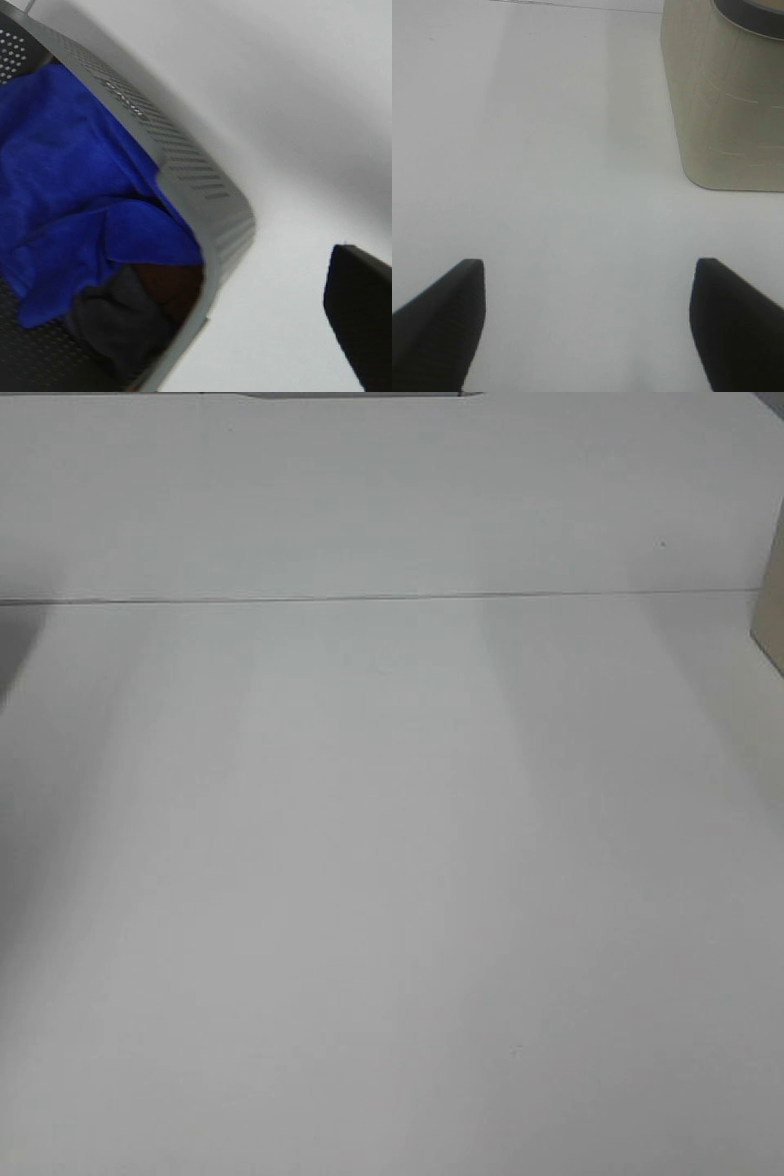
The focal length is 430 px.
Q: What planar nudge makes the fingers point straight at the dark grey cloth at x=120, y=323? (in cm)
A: Getting the TCP in line with the dark grey cloth at x=120, y=323 takes 3.4 centimetres left and 22.8 centimetres down.
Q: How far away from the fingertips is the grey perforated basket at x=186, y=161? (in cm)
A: From the end effector fingertips to the grey perforated basket at x=186, y=161 it is 25.4 centimetres.
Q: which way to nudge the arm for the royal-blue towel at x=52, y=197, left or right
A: Relative to the end effector, the royal-blue towel at x=52, y=197 falls on the left.
